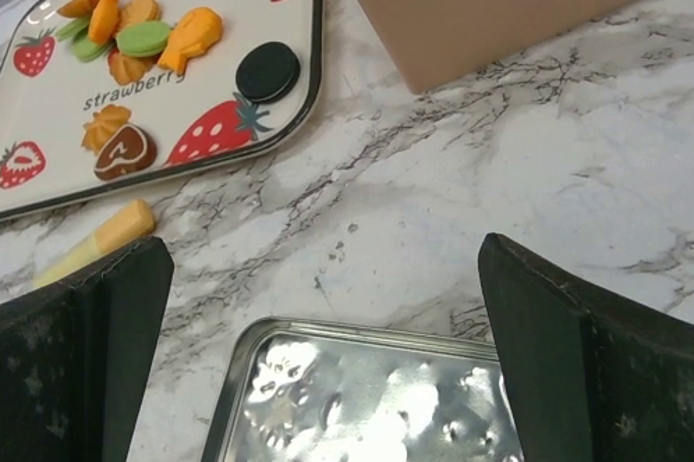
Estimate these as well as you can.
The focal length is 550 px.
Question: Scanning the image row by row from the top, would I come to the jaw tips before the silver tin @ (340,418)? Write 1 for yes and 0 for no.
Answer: 1

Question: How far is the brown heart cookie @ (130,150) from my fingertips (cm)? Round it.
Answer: 29

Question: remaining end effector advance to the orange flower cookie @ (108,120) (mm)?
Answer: 227

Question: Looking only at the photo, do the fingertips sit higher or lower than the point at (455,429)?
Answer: higher

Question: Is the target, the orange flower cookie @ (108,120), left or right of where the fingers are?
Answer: left

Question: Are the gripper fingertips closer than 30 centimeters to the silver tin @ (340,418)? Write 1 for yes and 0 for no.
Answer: 1

